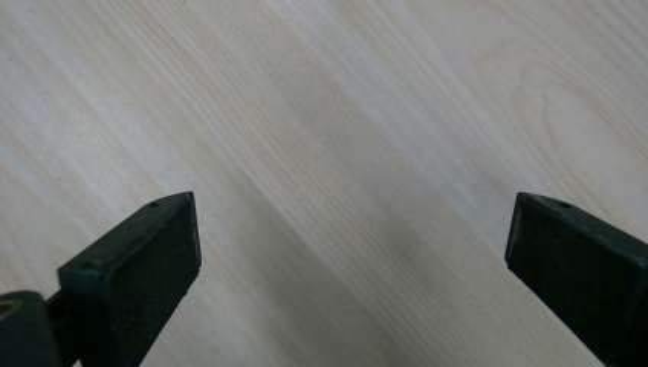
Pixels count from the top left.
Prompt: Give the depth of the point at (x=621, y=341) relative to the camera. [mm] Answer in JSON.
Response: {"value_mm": 61}

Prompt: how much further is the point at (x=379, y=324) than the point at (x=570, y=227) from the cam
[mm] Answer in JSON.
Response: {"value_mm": 54}

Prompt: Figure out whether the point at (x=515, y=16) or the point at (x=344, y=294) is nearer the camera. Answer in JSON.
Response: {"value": "point at (x=344, y=294)"}

